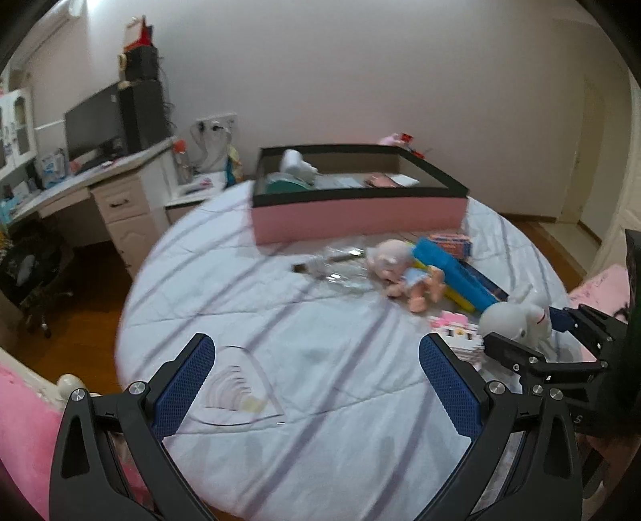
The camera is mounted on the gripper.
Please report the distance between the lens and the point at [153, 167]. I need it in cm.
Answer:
90.8
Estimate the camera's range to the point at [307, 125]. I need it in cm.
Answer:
125.3
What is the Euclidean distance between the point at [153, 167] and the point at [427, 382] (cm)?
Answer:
124.1
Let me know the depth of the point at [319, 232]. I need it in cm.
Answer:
27.7
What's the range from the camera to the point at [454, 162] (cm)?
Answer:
148.0
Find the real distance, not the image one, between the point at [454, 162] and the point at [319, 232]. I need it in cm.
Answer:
172.6
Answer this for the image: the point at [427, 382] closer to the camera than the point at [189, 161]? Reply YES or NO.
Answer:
YES
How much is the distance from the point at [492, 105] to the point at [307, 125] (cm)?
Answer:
141.4
